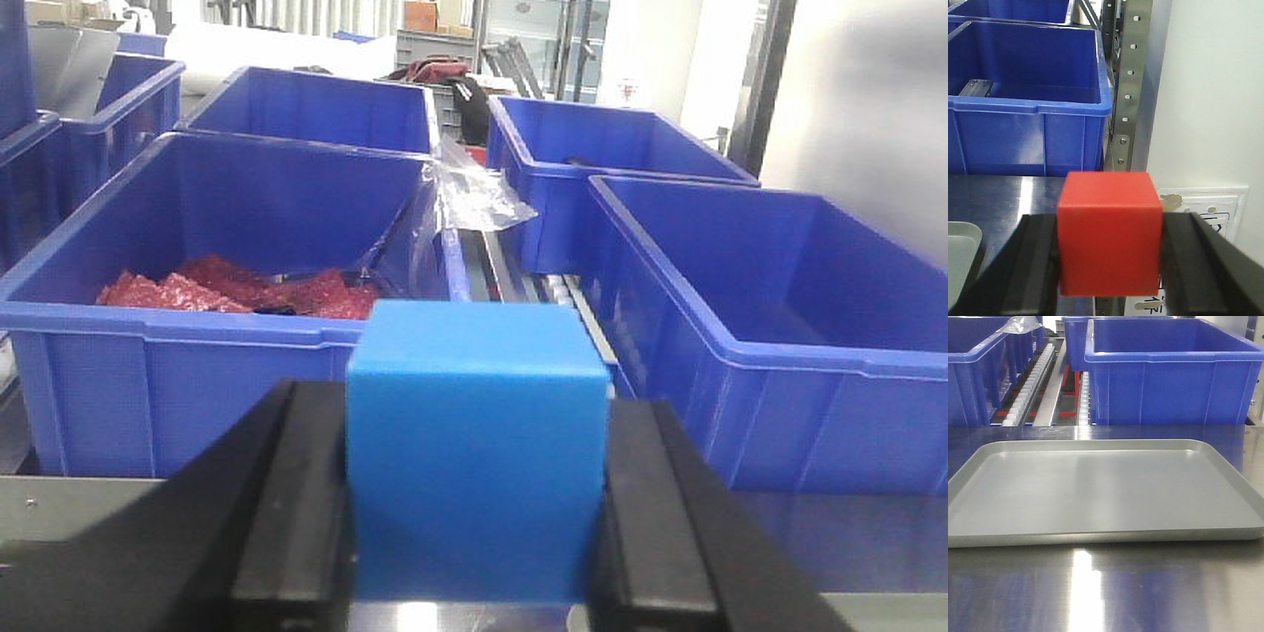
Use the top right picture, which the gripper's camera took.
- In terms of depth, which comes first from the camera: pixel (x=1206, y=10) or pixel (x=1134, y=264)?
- Pixel (x=1134, y=264)
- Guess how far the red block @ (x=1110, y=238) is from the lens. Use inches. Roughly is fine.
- 4 inches
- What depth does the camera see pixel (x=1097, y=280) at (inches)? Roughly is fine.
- 4 inches
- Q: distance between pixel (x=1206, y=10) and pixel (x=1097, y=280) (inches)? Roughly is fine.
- 27 inches
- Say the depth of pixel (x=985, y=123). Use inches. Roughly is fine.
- 20 inches
